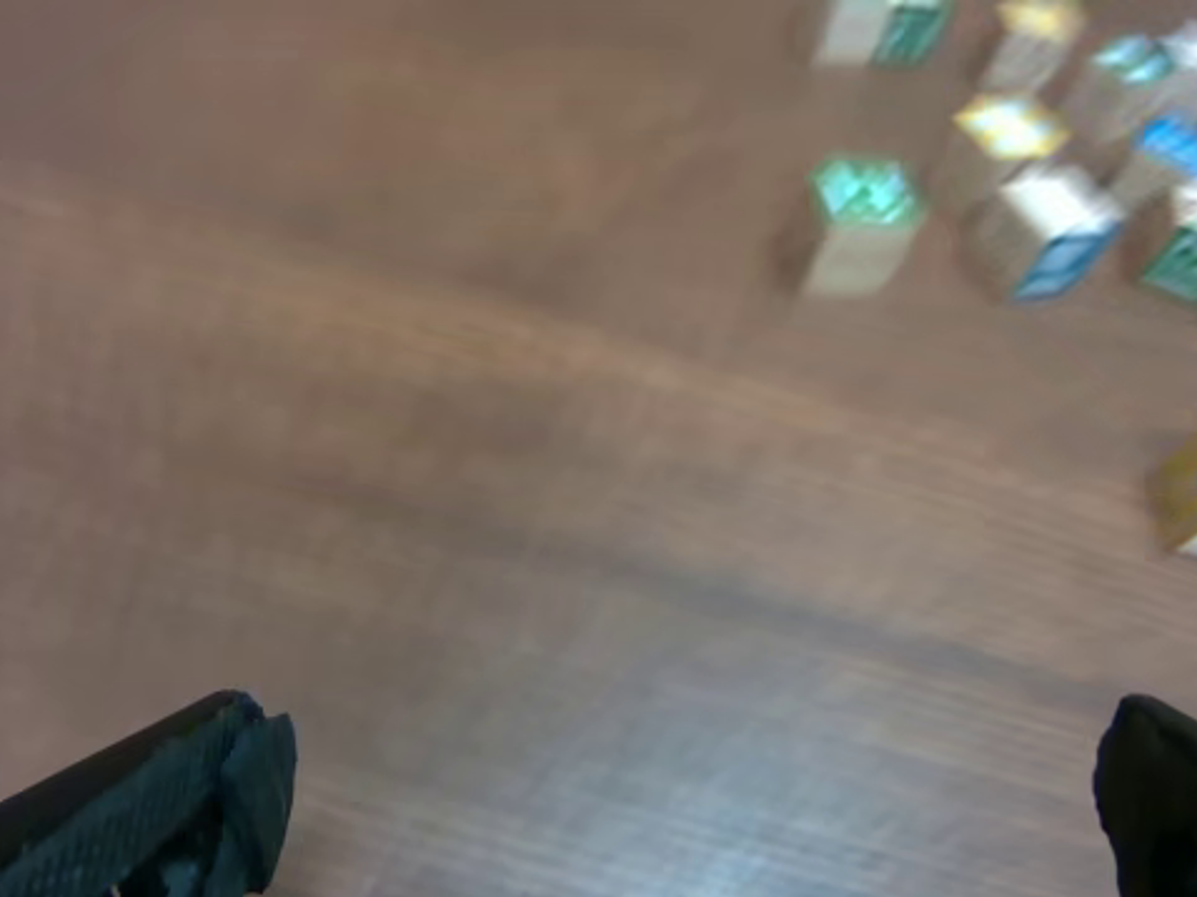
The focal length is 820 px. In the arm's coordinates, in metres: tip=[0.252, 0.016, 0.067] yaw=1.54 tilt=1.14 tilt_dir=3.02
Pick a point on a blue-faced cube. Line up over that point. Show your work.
Blue-faced cube: pixel (1045, 229)
Where the gripper would land: (583, 874)
Gap right in the image ~ 0.136 m
Gap up in the image ~ 0.194 m
Image right, in the arm's axes = (cos(yaw), sin(yaw)) = (cos(1.54), sin(1.54)) = (0.031, 1.000)
Image up, in the arm's axes = (-sin(yaw), cos(yaw)) = (-1.000, 0.031)
Move = gap right * image right + gap up * image up = 0.136 * (0.031, 1.000) + 0.194 * (-1.000, 0.031) = (-0.190, 0.142) m
Target = tip + move = (0.252, 0.016) + (-0.190, 0.142) = (0.062, 0.158) m
Length of the move = sqrt((-0.190)**2 + 0.142**2) = 0.237 m
Lined up before the move (within 0.02 m)? 0.237 >= 0.02, so no
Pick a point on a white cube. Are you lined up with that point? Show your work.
White cube: pixel (1010, 134)
Where the gripper would land: (583, 874)
Gap right in the image ~ 0.137 m
Gap up in the image ~ 0.247 m
Image right, in the arm's axes = (cos(yaw), sin(yaw)) = (cos(1.54), sin(1.54)) = (0.031, 1.000)
Image up, in the arm's axes = (-sin(yaw), cos(yaw)) = (-1.000, 0.031)
Move = gap right * image right + gap up * image up = 0.137 * (0.031, 1.000) + 0.247 * (-1.000, 0.031) = (-0.243, 0.145) m
Target = tip + move = (0.252, 0.016) + (-0.243, 0.145) = (0.009, 0.161) m
Length of the move = sqrt((-0.243)**2 + 0.145**2) = 0.283 m
Lined up (within 0.02 m)? 0.283 >= 0.02, so no
